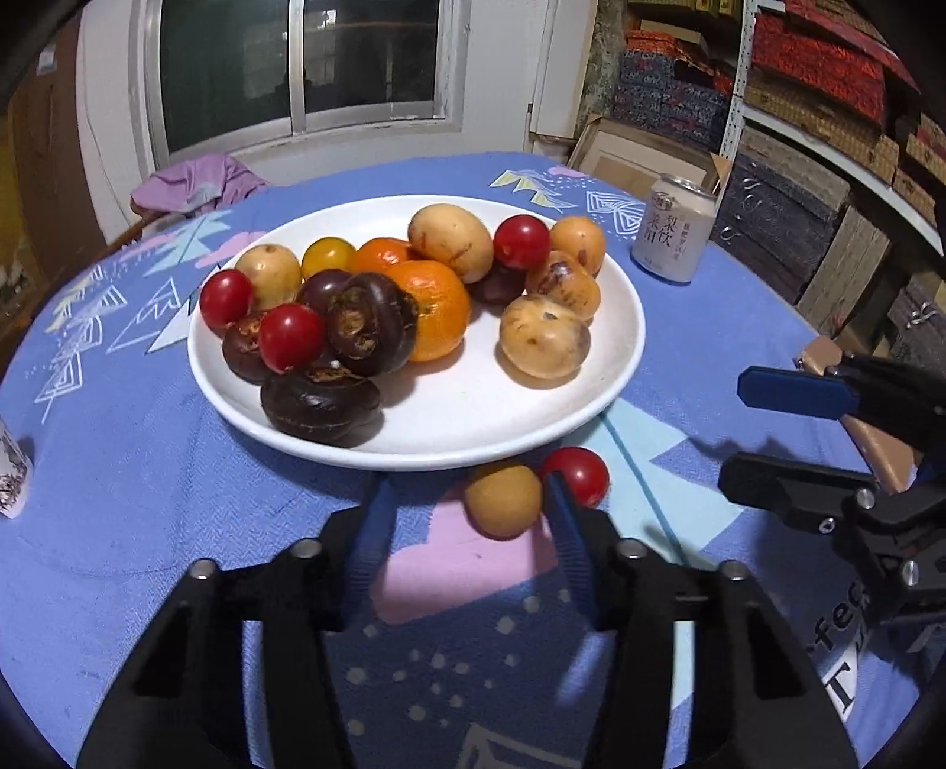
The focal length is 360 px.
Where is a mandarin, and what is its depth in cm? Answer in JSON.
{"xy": [441, 297], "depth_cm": 15.1}
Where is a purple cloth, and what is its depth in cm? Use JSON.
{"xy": [208, 183], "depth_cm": 64.0}
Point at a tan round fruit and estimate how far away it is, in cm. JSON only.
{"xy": [444, 233], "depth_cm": 15.6}
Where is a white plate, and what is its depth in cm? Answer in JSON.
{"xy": [458, 409], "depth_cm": 16.0}
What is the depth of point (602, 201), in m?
0.402
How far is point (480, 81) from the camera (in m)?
0.973
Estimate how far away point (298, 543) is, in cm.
7.5
